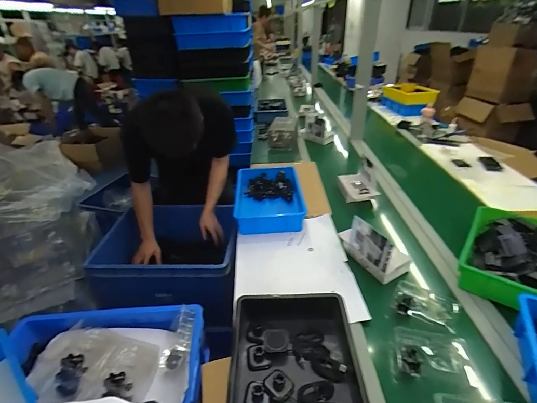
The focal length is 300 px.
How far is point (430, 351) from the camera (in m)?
0.69
